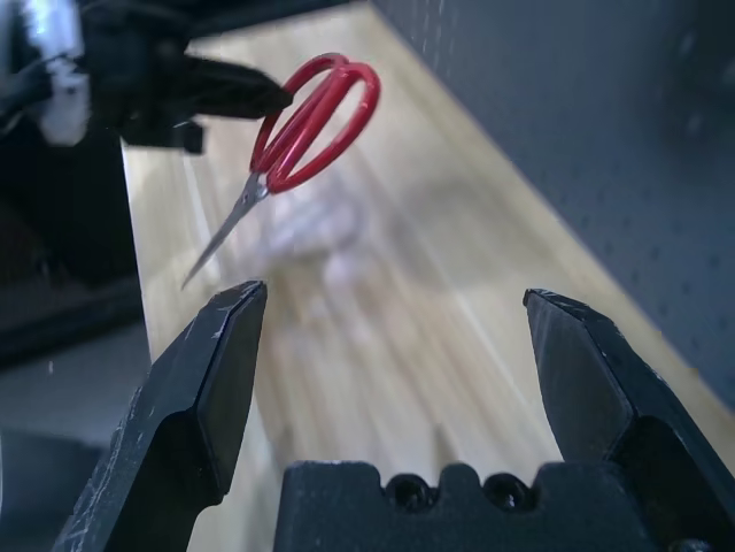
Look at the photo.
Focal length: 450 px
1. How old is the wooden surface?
The photo can't show how old the wooden surface is.
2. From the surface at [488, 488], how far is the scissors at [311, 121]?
Straight line: 23.0 cm.
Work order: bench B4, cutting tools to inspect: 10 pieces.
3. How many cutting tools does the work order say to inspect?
The work order says to inspect 10 pieces.
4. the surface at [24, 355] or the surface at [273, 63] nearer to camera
The nearer one is the surface at [273, 63].
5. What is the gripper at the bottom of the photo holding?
It isn't holding anything; there is nothing between its jaws.
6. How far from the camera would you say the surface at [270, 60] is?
45.6 cm from the camera.
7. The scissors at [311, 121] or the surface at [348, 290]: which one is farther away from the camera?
My answer is the surface at [348, 290].
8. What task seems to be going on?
Moving or handing over scissors
